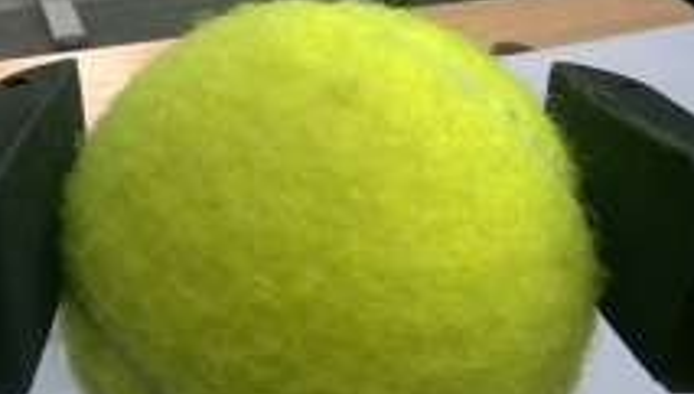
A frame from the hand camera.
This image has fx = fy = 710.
Question: how far apart pixel [223, 138] and pixel [575, 115]
I need it in centimeters. Tell me briefly.
Answer: That's roughly 5.3 centimeters.

Question: Determine whether pixel [575, 115] or pixel [223, 138] is closer to the camera. Tell me briefly.
Answer: Pixel [223, 138], by the look of it.

Question: Say whether pixel [490, 167] is located less than 4 centimeters from the camera that shot this.
Answer: No

Question: How much distance separates the camera from pixel [193, 53]? I need it in centimeters. Tell me briefly.
Answer: 8.8 centimeters or so.

Question: is pixel [206, 79] closer than 5 centimeters to the camera
Answer: No

Question: What is the depth value of pixel [363, 53]? I need it in centimeters. Tell me briefly.
Answer: It's 8.5 centimeters away.

Question: Give me the range from the camera to pixel [656, 161]. I need it in centimeters. Tell me briefly.
Answer: Looks like 9.0 centimeters.

